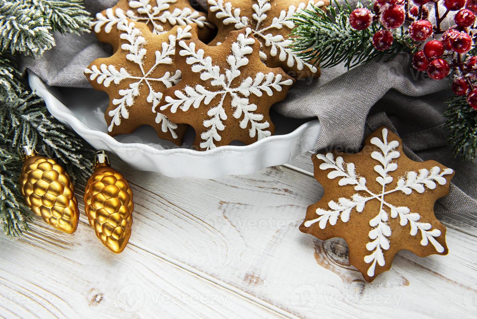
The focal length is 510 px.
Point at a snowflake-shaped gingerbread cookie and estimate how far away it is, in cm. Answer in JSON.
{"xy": [378, 203], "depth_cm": 39.5}
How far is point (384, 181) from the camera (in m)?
0.400
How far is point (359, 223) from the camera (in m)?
0.391
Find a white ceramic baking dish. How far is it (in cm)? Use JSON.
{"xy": [167, 152], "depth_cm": 38.5}
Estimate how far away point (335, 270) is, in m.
0.403
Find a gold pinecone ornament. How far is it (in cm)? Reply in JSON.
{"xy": [109, 205], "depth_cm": 39.1}
